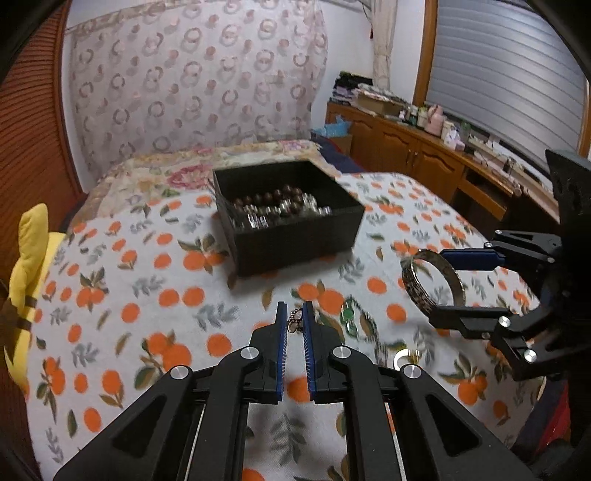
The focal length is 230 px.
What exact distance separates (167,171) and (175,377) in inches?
48.02

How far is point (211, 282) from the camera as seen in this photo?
0.20 m

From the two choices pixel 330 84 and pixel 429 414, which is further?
pixel 330 84

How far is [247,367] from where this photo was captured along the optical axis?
73 mm

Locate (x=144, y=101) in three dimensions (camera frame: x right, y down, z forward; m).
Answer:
(-1.221, -1.223, 1.234)

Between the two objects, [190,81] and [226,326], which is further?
[190,81]

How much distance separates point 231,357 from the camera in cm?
7.6

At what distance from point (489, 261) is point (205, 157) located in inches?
51.14

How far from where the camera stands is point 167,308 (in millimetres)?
172

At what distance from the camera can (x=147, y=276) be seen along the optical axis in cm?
19.3

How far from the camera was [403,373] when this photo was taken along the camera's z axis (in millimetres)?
64

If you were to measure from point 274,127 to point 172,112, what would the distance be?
0.96 m

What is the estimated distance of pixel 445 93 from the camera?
1.21 meters

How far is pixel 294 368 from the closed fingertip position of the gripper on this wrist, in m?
0.05

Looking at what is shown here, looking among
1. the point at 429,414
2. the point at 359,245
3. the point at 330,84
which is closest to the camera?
the point at 429,414

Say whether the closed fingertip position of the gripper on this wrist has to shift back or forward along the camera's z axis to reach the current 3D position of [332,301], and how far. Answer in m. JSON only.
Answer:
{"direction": "forward", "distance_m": 0.067}

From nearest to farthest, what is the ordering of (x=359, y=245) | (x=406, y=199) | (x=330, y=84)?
1. (x=359, y=245)
2. (x=406, y=199)
3. (x=330, y=84)

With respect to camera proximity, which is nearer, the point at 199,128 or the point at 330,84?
the point at 199,128

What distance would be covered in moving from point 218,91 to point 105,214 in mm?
1487

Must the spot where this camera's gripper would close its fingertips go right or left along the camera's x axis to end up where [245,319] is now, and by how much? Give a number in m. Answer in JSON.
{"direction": "left", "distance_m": 0.040}

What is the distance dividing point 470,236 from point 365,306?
0.28 m

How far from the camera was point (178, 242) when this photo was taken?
232 mm

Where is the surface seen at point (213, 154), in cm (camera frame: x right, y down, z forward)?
(-46.4, -54.8, 114.4)

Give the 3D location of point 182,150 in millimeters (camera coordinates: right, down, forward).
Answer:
(-997, -901, 1690)

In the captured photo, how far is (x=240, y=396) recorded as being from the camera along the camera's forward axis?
0.199 ft

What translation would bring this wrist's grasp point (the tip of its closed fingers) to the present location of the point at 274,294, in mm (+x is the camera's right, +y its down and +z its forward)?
(-18, 2, 67)

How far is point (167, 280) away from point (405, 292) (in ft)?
0.78
